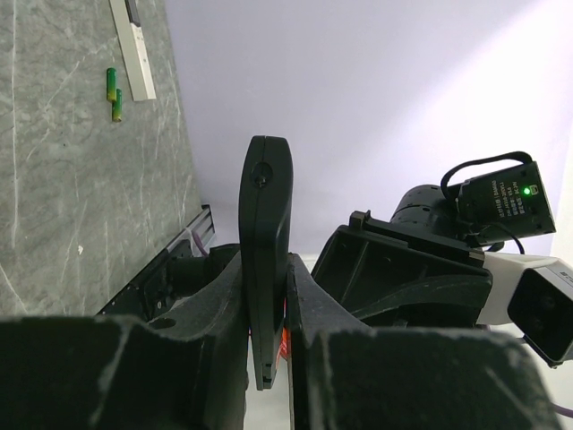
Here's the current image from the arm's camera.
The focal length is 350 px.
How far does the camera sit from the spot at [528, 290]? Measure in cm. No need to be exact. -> 21cm.
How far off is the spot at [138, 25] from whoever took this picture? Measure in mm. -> 487mm.
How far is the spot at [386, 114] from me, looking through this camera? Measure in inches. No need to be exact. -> 30in.
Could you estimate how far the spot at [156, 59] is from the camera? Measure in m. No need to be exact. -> 0.60m.
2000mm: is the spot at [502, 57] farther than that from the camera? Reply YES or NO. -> NO.
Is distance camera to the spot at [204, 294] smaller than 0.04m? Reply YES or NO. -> NO.
